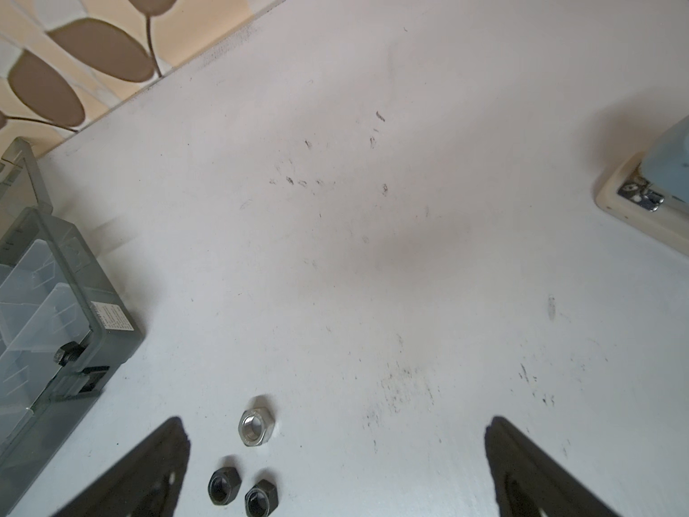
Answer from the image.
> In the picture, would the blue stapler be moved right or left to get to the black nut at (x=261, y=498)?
left
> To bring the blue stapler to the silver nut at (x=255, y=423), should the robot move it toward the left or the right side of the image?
left
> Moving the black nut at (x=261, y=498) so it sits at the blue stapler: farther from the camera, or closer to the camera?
closer
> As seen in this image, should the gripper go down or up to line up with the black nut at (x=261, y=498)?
down
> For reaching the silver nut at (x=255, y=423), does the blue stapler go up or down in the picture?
down
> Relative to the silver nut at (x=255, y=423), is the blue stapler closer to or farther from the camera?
closer
